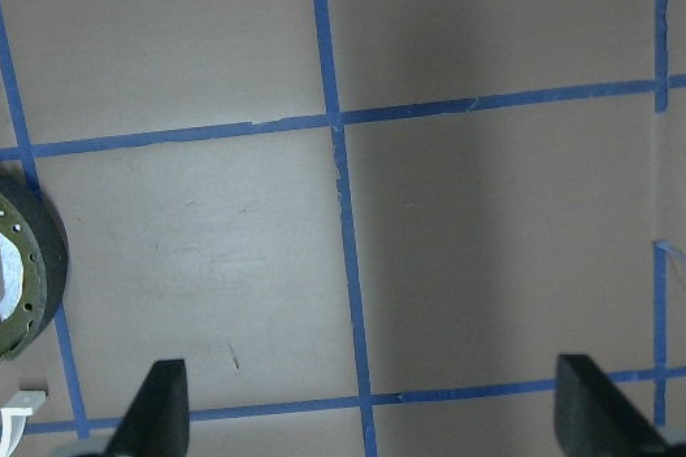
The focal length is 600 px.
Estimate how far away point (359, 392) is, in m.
0.50
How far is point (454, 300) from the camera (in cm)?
47.9
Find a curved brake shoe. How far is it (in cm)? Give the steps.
Location: (33, 246)
Endpoints: (11, 177), (29, 343)
Apparent size = sqrt((29 - 11)^2 + (343 - 177)^2) = 167 px
Physical size ≈ 13.1 cm
Distance = focal length * physical size / apparent size = 600 * 13.1 / 167 = 47.1 cm
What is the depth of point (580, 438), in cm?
13.1
